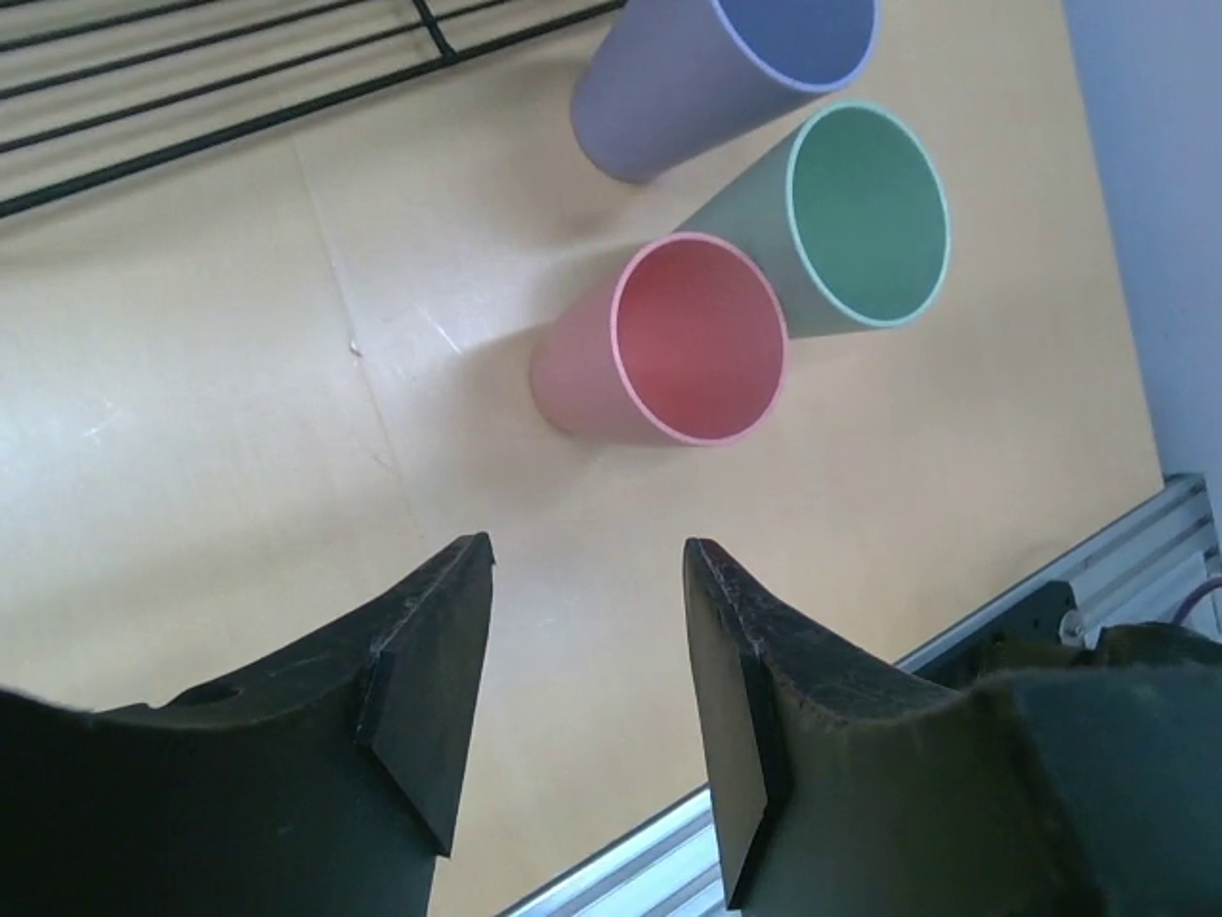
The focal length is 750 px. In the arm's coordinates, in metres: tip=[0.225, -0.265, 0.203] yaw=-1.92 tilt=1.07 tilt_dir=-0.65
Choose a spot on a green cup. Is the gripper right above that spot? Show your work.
Green cup: at (842, 218)
Where the gripper would land: (388, 549)
Error right in the picture ≈ 0.172 m
Error up in the picture ≈ 0.144 m
Picture right, in the arm's axes = (cos(yaw), sin(yaw)) = (cos(-1.92), sin(-1.92)) = (-0.342, -0.940)
Picture up, in the arm's axes = (-sin(yaw), cos(yaw)) = (0.940, -0.342)
Move = error right × picture right + error up × picture up = 0.172 × (-0.342, -0.940) + 0.144 × (0.940, -0.342) = (0.077, -0.211) m
New position = tip + move = (0.225, -0.265) + (0.077, -0.211) = (0.302, -0.476) m
Distance to move = √(0.077² + (-0.211)²) = 0.225 m
Lined up (within 0.02 m)? 0.225 ≥ 0.02, so no
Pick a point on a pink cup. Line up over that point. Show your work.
Pink cup: at (669, 354)
Where the gripper would land: (388, 549)
Error right in the picture ≈ 0.107 m
Error up in the picture ≈ 0.085 m
Picture right, in the arm's axes = (cos(yaw), sin(yaw)) = (cos(-1.92), sin(-1.92)) = (-0.342, -0.940)
Picture up, in the arm's axes = (-sin(yaw), cos(yaw)) = (0.940, -0.342)
Move = error right × picture right + error up × picture up = 0.107 × (-0.342, -0.940) + 0.085 × (0.940, -0.342) = (0.043, -0.130) m
New position = tip + move = (0.225, -0.265) + (0.043, -0.130) = (0.268, -0.395) m
Distance to move = √(0.043² + (-0.130)²) = 0.137 m
Lined up already (within 0.02 m)? 0.137 ≥ 0.02, so no
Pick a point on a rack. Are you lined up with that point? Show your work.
Rack: at (117, 86)
Where the gripper would land: (388, 549)
Error right in the picture ≈ -0.105 m
Error up in the picture ≈ 0.168 m
Picture right, in the arm's axes = (cos(yaw), sin(yaw)) = (cos(-1.92), sin(-1.92)) = (-0.342, -0.940)
Picture up, in the arm's axes = (-sin(yaw), cos(yaw)) = (0.940, -0.342)
Move = error right × picture right + error up × picture up = -0.105 × (-0.342, -0.940) + 0.168 × (0.940, -0.342) = (0.194, 0.041) m
New position = tip + move = (0.225, -0.265) + (0.194, 0.041) = (0.419, -0.224) m
Distance to move = √(0.194² + 0.041²) = 0.198 m
Lined up (within 0.02 m)? 0.198 ≥ 0.02, so no
